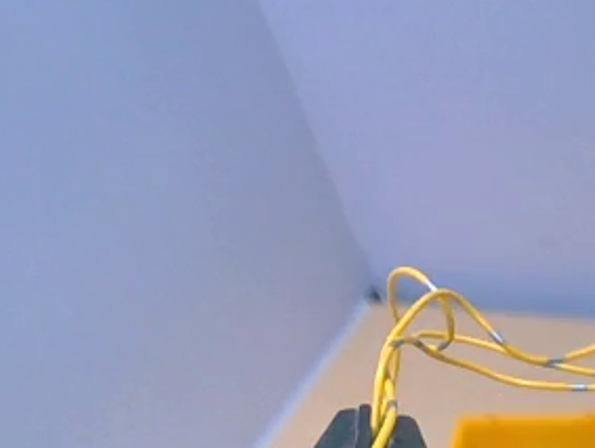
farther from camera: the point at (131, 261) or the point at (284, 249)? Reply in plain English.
Comparing the point at (131, 261) with the point at (284, 249), the object at greater depth is the point at (284, 249).

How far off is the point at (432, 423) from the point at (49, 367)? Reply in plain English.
Measured point to point, the point at (49, 367) and the point at (432, 423) are 14.9 inches apart.

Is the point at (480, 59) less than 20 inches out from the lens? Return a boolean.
false

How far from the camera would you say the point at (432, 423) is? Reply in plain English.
As far as I can tell, the point at (432, 423) is 32.9 inches from the camera.

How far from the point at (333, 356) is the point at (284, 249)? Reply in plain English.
The actual distance between the point at (284, 249) and the point at (333, 356) is close to 6.0 inches.

